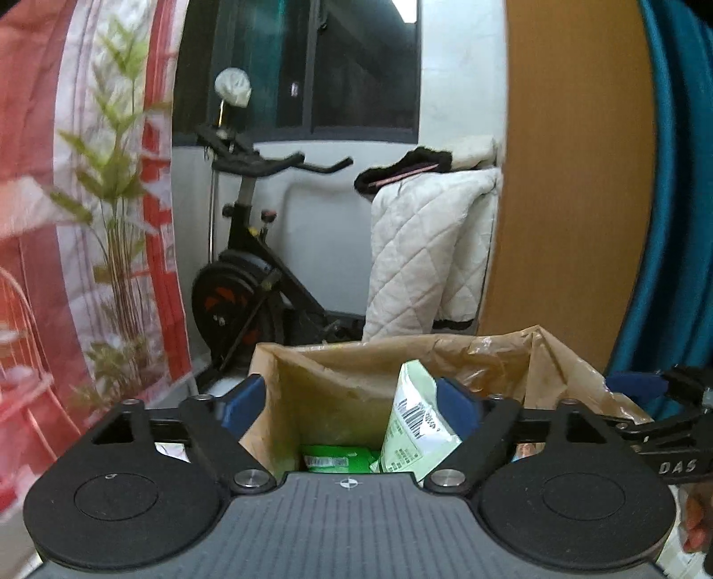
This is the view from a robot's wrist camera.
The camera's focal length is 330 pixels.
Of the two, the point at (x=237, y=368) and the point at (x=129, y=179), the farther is the point at (x=237, y=368).
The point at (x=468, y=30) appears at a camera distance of 89 cm.
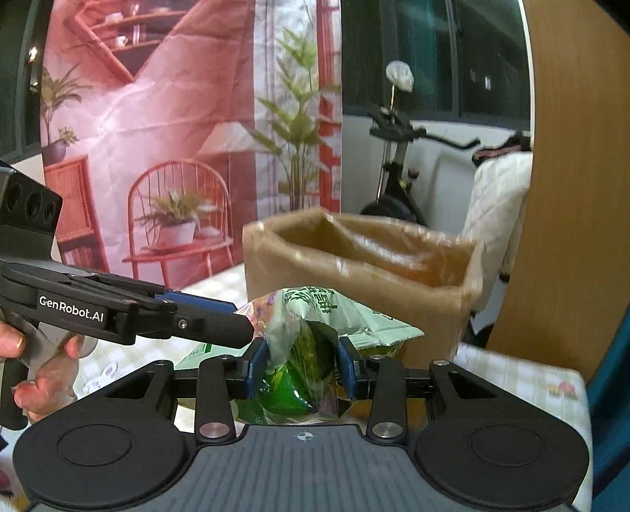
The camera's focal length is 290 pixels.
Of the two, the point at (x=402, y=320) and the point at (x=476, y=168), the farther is the point at (x=476, y=168).
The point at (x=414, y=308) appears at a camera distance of 26 cm.
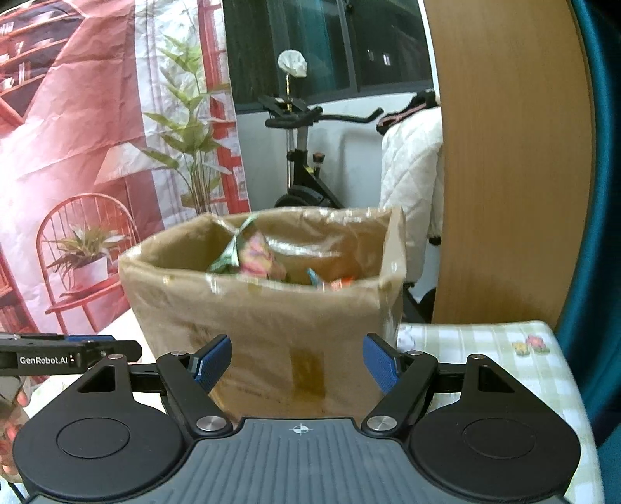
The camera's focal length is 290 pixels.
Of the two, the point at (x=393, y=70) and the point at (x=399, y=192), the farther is the point at (x=393, y=70).
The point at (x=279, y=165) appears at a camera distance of 169 cm.
